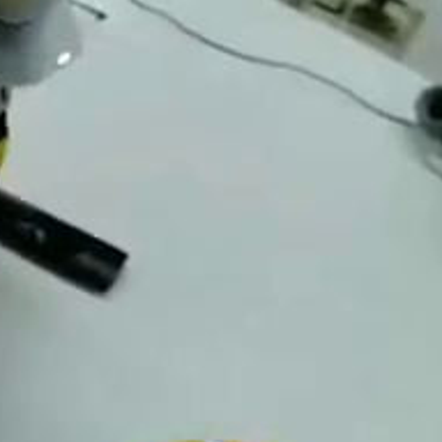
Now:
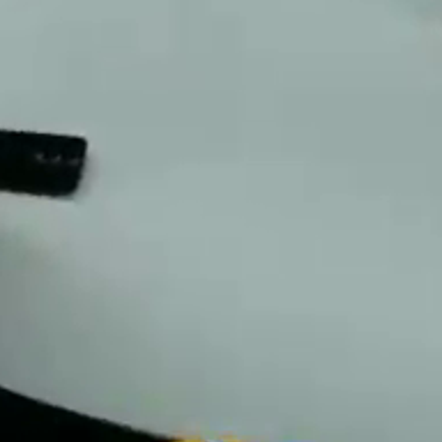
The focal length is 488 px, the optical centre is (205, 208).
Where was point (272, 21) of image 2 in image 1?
[285, 240]
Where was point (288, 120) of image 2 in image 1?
[273, 352]
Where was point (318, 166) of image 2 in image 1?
[290, 407]
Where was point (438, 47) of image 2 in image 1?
[438, 296]
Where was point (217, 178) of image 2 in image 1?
[188, 396]
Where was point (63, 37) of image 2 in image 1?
[79, 197]
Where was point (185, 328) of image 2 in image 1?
out of view
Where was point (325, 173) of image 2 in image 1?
[294, 415]
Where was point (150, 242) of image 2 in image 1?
out of view
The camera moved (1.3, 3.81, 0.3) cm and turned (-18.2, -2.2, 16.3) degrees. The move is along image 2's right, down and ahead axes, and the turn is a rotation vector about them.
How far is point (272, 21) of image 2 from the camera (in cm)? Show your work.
Same point in image 1: (285, 240)
Lens distortion: too large to triangulate
Depth by eye ≈ 40.6 cm
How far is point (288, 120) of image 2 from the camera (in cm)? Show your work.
Same point in image 1: (273, 352)
Lens distortion: too large to triangulate
Depth by eye ≈ 33.8 cm
